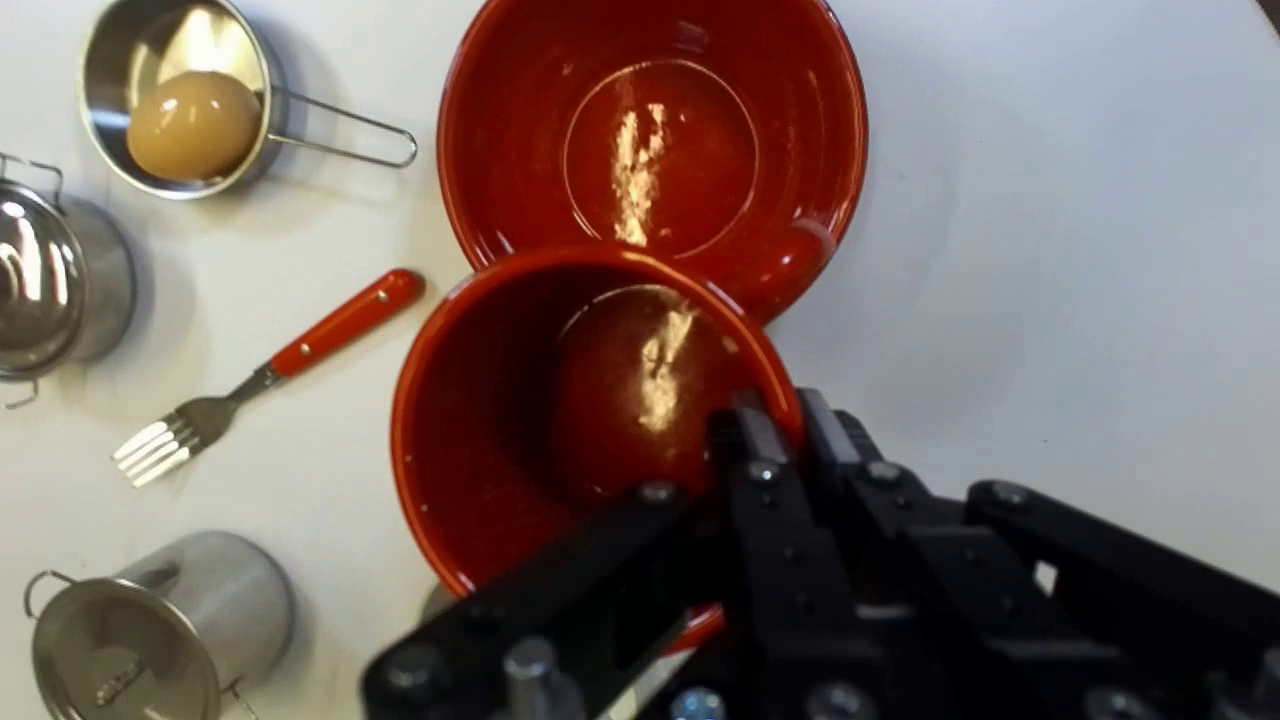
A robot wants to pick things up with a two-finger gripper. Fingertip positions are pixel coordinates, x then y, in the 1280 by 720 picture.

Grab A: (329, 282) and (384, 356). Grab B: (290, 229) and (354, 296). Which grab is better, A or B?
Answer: A

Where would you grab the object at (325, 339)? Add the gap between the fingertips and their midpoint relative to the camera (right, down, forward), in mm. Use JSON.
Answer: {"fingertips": [[319, 297], [361, 362]], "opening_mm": 38, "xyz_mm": [-150, -17, 365]}

